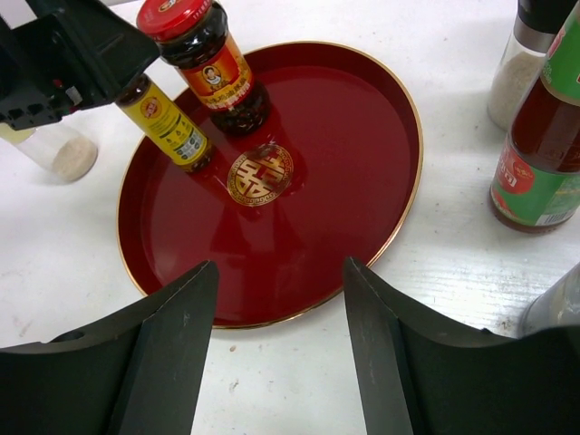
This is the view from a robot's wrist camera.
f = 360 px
Depth of point (x=397, y=188) from the viewer? Roughly is fine.
About 292 mm

Depth of point (x=117, y=350) from the viewer? Roughly is fine.
About 66 mm

Depth of the green-labelled sauce bottle at (x=539, y=154) from the viewer? Roughly is fine.
About 179 mm

Depth of point (x=5, y=323) from the viewer? Roughly is fine.
About 387 mm

Depth of point (x=169, y=120) from the viewer? Roughly is fine.
About 320 mm

Depth of point (x=288, y=391) from the viewer? Roughly is fine.
About 260 mm

Find the distance between point (x=330, y=75) and the camera. Roughly is fine.
About 372 mm

Let me check the distance from the green-labelled sauce bottle at (x=539, y=154) to point (x=397, y=188). Roughly is fine.
About 120 mm

